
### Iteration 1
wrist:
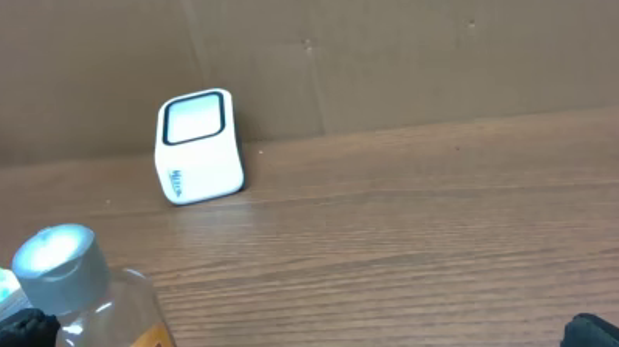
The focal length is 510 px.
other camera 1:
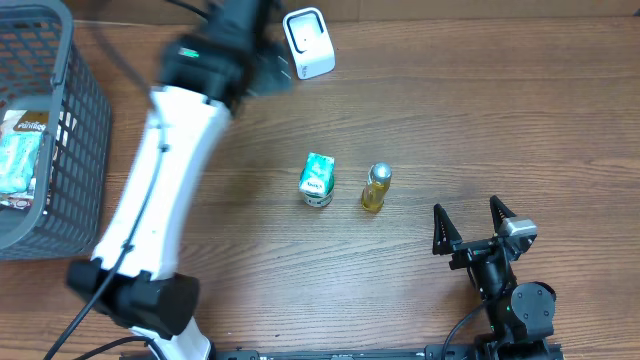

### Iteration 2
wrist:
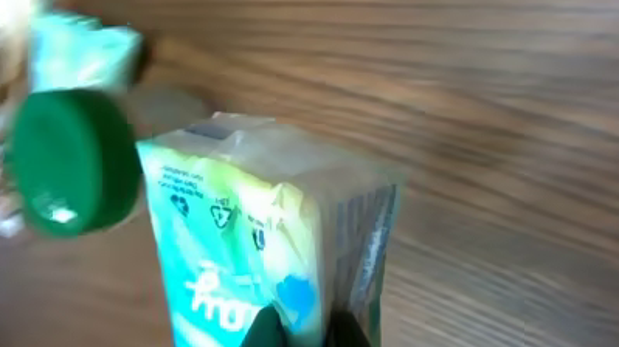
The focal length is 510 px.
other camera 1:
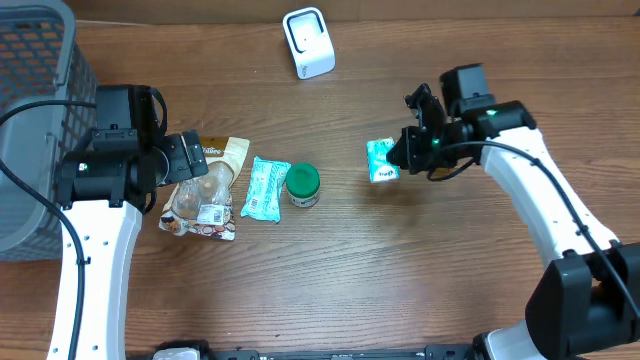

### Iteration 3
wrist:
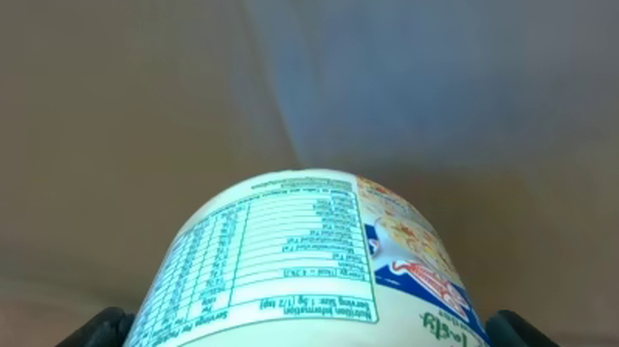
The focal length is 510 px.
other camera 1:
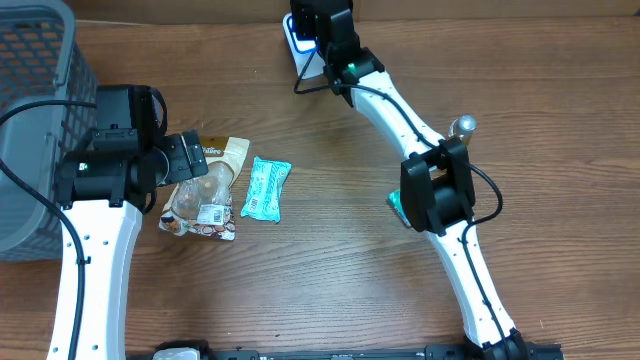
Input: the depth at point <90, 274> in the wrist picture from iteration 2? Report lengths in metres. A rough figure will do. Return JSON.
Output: {"value_m": 0.36}
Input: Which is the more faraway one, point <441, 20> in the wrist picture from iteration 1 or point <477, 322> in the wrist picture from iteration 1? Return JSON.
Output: {"value": "point <441, 20> in the wrist picture from iteration 1"}
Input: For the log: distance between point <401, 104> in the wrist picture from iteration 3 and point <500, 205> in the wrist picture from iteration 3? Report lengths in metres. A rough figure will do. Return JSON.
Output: {"value_m": 0.06}
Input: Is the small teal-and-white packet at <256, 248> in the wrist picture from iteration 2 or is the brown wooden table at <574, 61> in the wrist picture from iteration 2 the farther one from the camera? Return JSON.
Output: {"value": "brown wooden table"}
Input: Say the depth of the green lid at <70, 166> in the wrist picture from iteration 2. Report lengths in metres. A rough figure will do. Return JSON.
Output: {"value_m": 0.21}
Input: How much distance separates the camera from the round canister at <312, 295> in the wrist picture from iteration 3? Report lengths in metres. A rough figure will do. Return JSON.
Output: {"value_m": 0.07}
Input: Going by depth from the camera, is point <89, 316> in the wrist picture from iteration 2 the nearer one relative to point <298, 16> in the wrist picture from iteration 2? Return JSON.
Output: {"value": false}
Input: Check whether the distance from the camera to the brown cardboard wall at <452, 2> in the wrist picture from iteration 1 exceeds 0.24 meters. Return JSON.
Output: {"value": true}
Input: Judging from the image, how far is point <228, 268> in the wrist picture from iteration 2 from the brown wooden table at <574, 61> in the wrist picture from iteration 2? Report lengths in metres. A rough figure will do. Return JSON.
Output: {"value_m": 0.16}
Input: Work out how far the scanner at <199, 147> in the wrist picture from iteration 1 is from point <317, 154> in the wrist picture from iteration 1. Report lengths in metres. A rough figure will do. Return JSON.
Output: {"value_m": 0.14}
